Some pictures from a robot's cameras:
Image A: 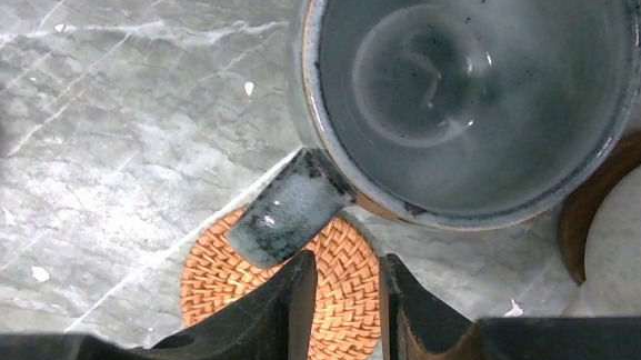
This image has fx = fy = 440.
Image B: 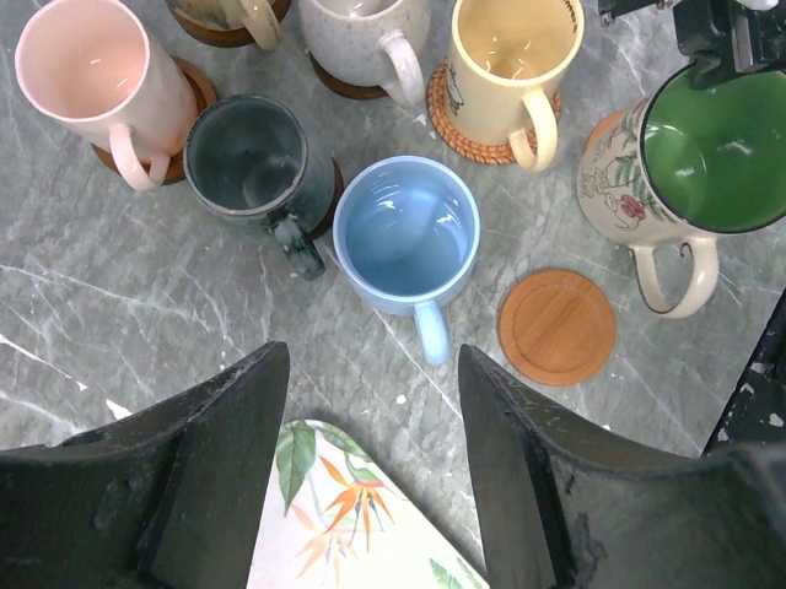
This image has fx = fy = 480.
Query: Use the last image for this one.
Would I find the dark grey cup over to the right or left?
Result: Left.
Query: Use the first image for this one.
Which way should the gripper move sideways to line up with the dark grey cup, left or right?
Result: Right.
